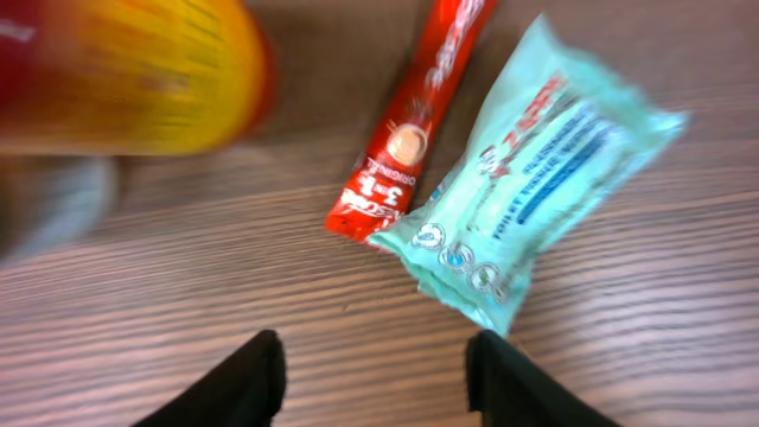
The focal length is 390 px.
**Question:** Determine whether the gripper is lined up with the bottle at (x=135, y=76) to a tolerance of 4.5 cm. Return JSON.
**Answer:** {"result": false}

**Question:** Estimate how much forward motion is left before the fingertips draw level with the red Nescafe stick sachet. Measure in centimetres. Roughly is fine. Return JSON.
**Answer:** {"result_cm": 9}

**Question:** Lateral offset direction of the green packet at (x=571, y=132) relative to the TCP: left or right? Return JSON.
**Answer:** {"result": "right"}

